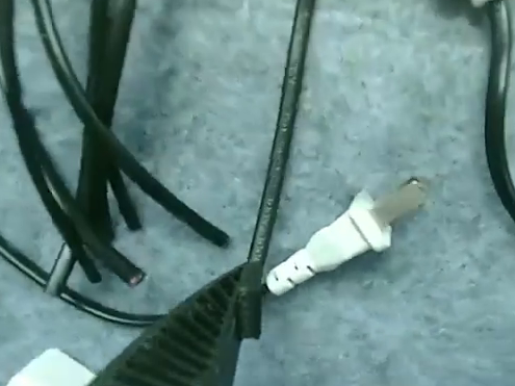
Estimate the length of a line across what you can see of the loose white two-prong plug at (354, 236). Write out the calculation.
Physical size ≈ 4.6 cm
Endpoints: (303, 281), (419, 180)
Size in pixels = √((419 − 303)² + (281 − 180)²) = 154 px
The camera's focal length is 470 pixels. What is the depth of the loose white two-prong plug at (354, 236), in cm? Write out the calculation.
Distance from the camera = focal length × physical size / size in pixels = 470 × 4.6 / 154 = 14.0 cm
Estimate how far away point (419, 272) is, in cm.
14.1
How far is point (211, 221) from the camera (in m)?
0.147
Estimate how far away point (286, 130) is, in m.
0.140
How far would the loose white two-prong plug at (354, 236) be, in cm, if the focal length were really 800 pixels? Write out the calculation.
Distance from the camera = focal length × physical size / size in pixels = 800 × 4.6 / 154 = 23.9 cm
